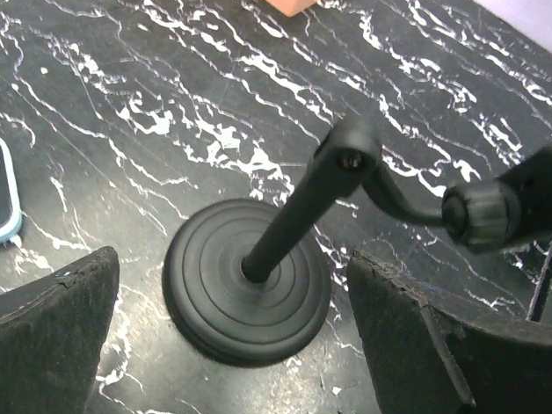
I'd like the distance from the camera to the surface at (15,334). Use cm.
7.4 cm
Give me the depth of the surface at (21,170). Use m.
0.239 m
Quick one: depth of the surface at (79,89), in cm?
28.7 cm
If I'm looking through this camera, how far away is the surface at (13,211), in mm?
213 mm
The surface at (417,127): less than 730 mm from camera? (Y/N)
Y
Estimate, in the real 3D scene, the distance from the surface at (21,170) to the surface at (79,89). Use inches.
3.4 in
